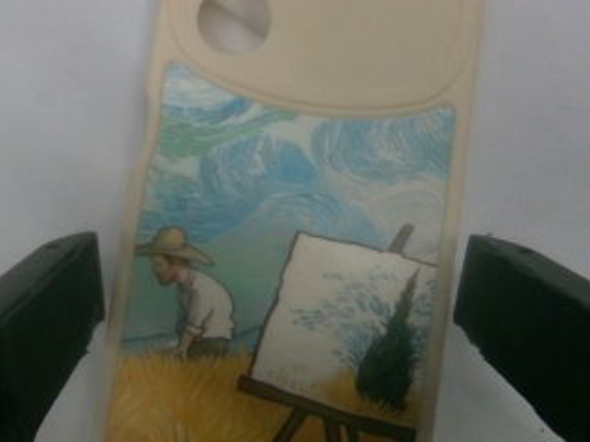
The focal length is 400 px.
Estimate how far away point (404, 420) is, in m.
0.08
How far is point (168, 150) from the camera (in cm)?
8.7
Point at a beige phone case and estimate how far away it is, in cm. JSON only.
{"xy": [281, 301], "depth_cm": 8.4}
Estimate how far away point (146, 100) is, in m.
0.12
